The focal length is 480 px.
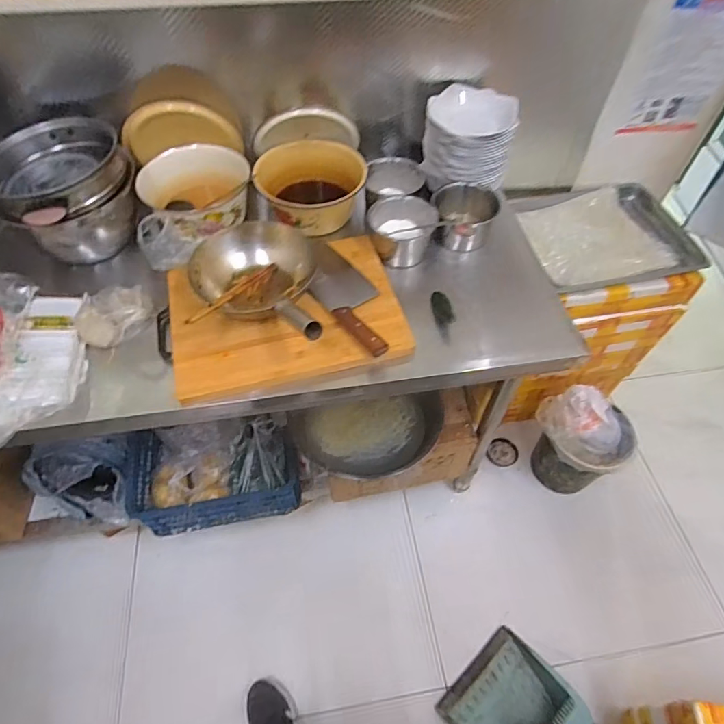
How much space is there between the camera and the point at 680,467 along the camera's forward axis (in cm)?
178.9

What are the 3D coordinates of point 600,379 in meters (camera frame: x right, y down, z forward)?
(0.695, 0.051, 1.397)

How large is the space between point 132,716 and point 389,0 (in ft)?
5.581

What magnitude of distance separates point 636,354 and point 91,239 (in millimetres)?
1319

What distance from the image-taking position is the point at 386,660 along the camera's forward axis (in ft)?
3.987

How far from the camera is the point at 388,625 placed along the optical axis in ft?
4.111

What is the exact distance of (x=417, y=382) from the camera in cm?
89.5

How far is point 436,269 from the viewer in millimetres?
1017

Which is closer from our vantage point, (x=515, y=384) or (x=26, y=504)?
(x=515, y=384)

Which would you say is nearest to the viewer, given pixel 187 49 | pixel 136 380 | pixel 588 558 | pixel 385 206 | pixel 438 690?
pixel 136 380

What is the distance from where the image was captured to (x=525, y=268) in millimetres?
979

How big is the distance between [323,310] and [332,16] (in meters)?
0.727

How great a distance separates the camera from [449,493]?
149.7 cm

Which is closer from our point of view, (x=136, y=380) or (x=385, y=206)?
(x=136, y=380)

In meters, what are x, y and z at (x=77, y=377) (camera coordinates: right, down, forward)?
(-0.454, 0.025, 0.765)

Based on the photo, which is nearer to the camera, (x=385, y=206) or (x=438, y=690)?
(x=385, y=206)

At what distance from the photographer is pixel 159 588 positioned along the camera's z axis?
1.254 meters

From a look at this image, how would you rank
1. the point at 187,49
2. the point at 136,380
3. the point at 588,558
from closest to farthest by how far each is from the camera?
the point at 136,380, the point at 187,49, the point at 588,558

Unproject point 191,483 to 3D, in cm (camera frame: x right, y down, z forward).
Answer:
(-42.9, 30.6, 120.9)

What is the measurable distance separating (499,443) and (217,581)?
92.0cm

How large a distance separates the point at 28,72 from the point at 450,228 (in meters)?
0.864

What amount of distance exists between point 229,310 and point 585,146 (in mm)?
913

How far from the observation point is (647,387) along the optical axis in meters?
1.832
